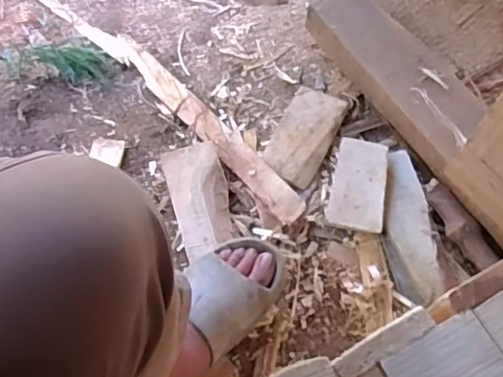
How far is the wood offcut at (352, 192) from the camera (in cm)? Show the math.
Edges: (365, 140), (352, 233)
True span ≈ 14.8 cm
Apparent span = sqrt((365 - 352)^2 + (233 - 140)^2) = 94 px
Focal length ≈ 570 px
Distance from the camera = focal length * true span / apparent span = 570 * 14.8 / 94 = 89.7 cm
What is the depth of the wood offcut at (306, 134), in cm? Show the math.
Edges: (325, 92), (282, 179)
True span ≈ 16.3 cm
Apparent span = sqrt((325 - 282)^2 + (179 - 92)^2) = 97 px
Distance from the camera = focal length * true span / apparent span = 570 * 16.3 / 97 = 95.8 cm
